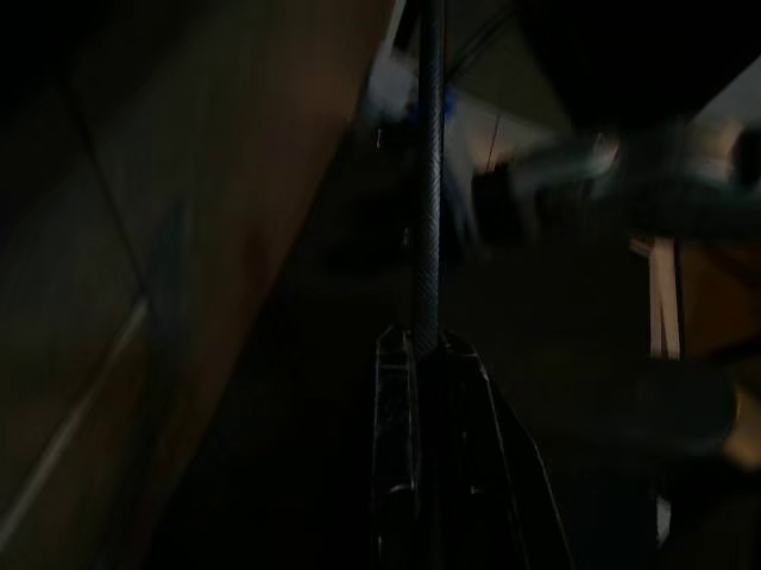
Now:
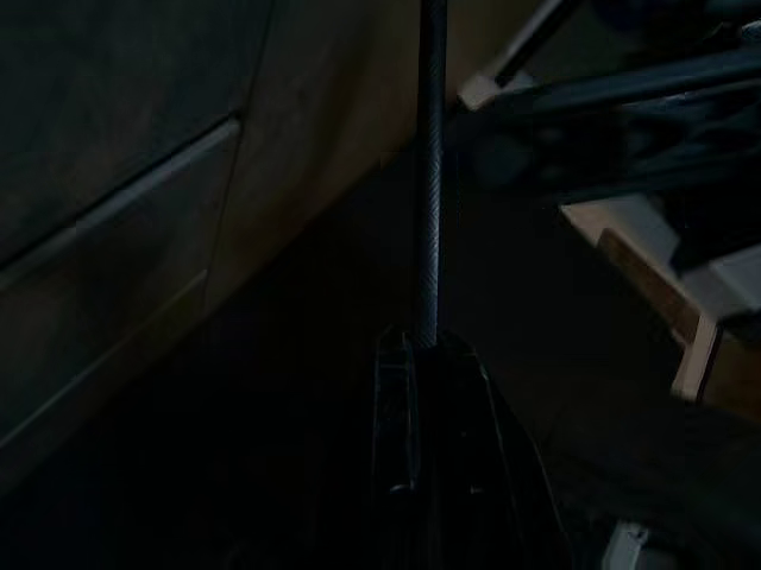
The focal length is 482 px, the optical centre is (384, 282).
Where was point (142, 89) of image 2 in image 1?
[44, 370]
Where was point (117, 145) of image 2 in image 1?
[46, 407]
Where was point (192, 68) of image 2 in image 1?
[75, 329]
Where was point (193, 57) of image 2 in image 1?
[72, 324]
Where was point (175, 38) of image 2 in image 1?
[51, 330]
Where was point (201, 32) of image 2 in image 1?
[69, 311]
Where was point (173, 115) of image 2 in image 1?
[79, 359]
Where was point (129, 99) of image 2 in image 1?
[38, 382]
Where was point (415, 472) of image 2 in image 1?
on the gripper
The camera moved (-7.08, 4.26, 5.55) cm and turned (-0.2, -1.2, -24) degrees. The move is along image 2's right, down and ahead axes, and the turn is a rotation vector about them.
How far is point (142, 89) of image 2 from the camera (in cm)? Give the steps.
In image 1: (44, 370)
Lens distortion: small
With the camera's turn undone = (44, 370) rotated by (0.2, 1.2, 24) degrees = (53, 225)
Shift in y = 225 - 89 = 136 px
Pixels from centre = 225 - 282 = -57 px
Depth = (focal length * move down - pixels from centre * move ahead) / shift = (482 * 4.26 - (-57) * 5.55) / 136 = (2053.32 - (-316.35)) / 136 = 2369.67 / 136 = 17.4 cm
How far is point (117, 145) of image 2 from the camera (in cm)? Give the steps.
In image 1: (46, 407)
Lens distortion: small
With the camera's turn undone = (46, 407) rotated by (0.2, 1.2, 24) degrees = (40, 260)
Shift in y = 260 - 145 = 115 px
Pixels from centre = 260 - 282 = -22 px
Depth = (focal length * move down - pixels from centre * move ahead) / shift = (482 * 4.26 - (-22) * 5.55) / 115 = (2053.32 - (-122.1)) / 115 = 2175.42 / 115 = 18.9 cm
